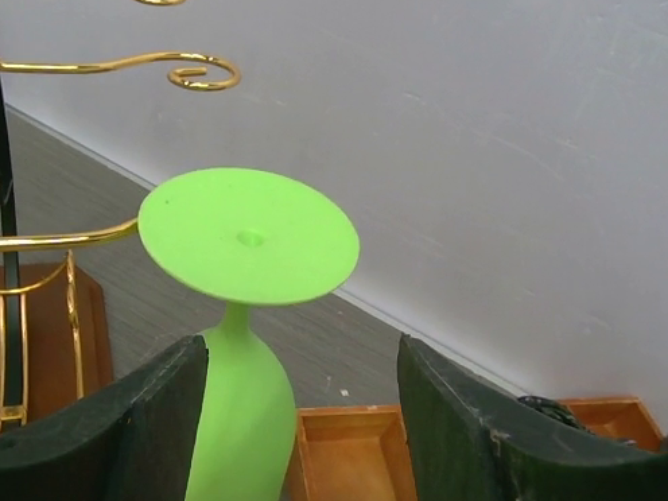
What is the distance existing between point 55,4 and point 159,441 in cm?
60.7

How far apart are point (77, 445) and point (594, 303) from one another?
1.609 feet

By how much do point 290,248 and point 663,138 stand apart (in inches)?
13.33

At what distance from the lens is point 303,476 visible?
0.361 m

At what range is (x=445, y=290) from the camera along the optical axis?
539mm

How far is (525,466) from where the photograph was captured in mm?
63

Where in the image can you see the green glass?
(240, 427)

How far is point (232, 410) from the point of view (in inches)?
8.34

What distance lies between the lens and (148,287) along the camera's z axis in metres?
0.501

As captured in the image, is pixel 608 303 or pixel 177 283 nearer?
pixel 608 303

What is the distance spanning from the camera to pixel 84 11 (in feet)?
1.803

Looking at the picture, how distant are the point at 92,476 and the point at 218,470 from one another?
16.0 centimetres

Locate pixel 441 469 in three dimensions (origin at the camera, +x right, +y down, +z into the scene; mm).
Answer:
(21, 43, 101)

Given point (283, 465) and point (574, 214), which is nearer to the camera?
point (283, 465)

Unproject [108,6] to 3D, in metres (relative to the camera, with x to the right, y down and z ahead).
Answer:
(-0.227, -0.246, 0.534)

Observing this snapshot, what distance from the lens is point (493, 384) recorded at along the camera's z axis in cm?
53.6

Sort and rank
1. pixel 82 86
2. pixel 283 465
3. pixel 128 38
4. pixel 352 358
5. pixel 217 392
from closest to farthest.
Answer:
pixel 217 392 → pixel 283 465 → pixel 352 358 → pixel 128 38 → pixel 82 86

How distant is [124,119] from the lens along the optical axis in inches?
23.72
